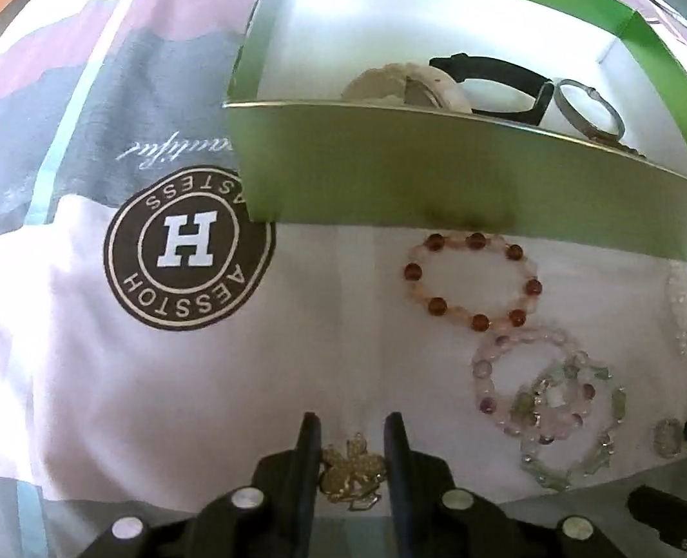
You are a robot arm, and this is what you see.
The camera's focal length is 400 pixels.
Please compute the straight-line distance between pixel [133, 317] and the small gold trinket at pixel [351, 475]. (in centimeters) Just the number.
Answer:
11.1
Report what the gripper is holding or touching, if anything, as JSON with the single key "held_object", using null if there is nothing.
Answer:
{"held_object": "small ornate gold-coloured trinket"}
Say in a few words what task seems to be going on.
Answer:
Sorting jewellery, perhaps into a box
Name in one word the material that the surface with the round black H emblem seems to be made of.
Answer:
Fabric
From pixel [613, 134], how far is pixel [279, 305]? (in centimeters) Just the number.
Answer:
25.6
